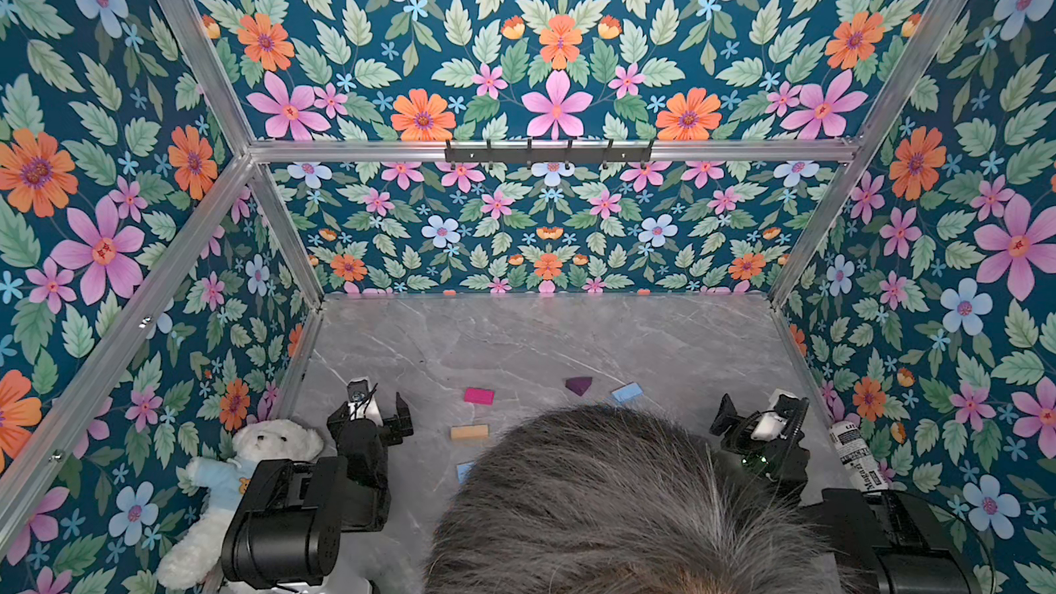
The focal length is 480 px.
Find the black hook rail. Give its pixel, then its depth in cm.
(528, 154), 92.5 cm
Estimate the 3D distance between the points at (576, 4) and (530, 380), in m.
0.694
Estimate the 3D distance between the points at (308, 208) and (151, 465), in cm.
59.0
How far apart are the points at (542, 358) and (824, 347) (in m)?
0.636
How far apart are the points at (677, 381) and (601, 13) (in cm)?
71.8
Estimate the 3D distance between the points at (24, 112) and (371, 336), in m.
0.676
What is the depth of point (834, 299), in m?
1.060
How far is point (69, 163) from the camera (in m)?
0.610
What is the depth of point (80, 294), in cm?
62.4
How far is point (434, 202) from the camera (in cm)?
106.5
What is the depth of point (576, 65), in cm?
84.1
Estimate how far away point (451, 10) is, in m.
0.775
